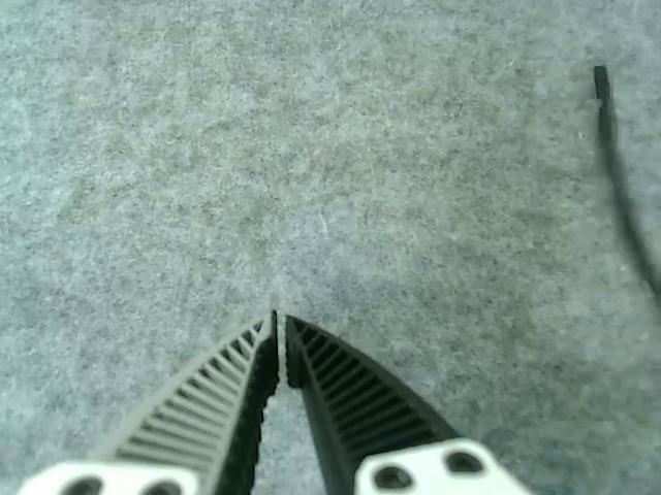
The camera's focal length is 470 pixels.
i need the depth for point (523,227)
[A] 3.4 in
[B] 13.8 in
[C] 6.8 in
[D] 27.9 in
C

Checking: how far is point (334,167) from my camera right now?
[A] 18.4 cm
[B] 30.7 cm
A

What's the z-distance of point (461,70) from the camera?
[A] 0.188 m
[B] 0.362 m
A

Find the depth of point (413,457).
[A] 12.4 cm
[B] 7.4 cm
B

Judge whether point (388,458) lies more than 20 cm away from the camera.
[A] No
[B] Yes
A

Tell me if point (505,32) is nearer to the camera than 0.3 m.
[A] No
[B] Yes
B

